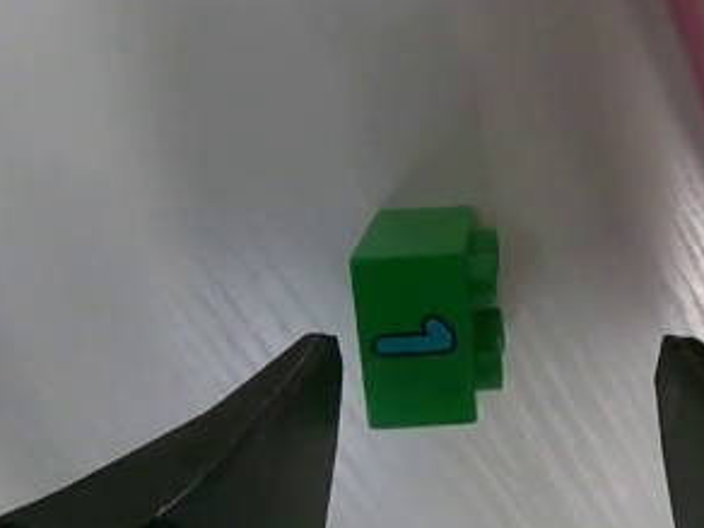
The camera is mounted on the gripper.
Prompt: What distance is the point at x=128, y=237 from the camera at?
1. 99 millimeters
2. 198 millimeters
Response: 2.

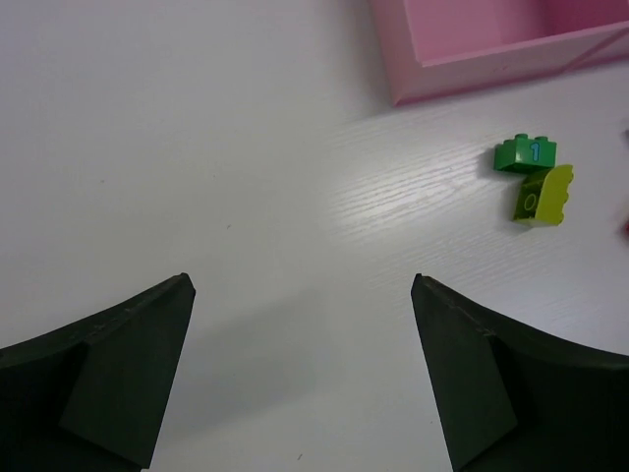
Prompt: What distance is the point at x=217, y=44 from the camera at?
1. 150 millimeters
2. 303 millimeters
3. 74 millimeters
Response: 2.

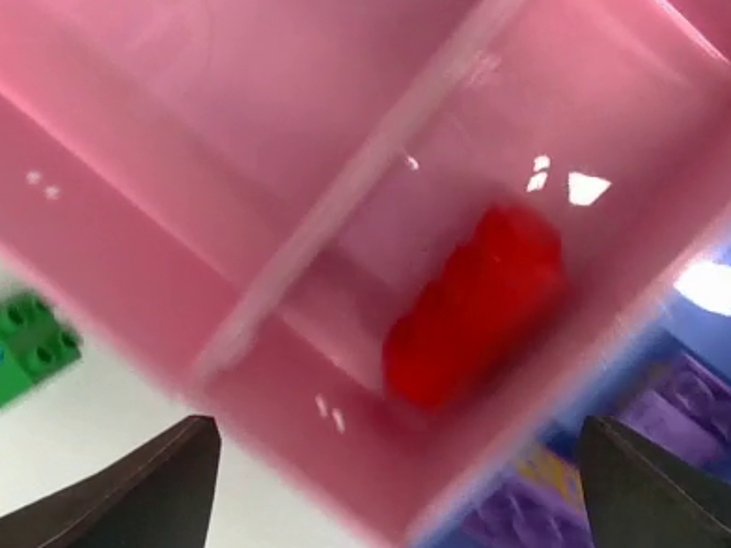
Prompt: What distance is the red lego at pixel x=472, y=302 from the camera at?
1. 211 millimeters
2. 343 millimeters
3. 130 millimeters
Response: 1.

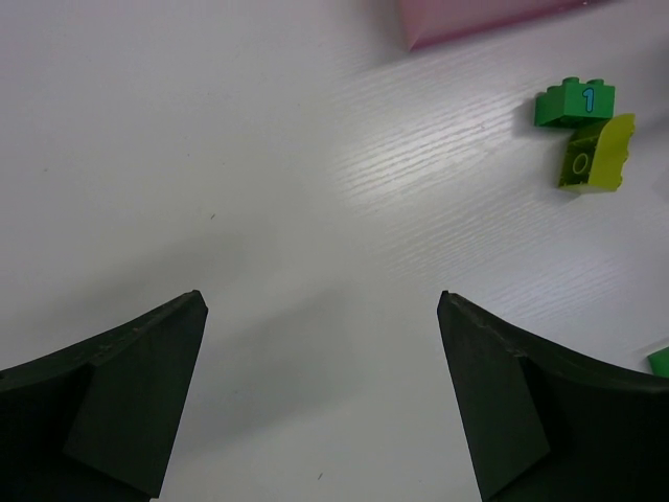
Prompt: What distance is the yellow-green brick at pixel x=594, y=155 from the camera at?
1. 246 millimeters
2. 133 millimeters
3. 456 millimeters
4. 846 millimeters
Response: 1.

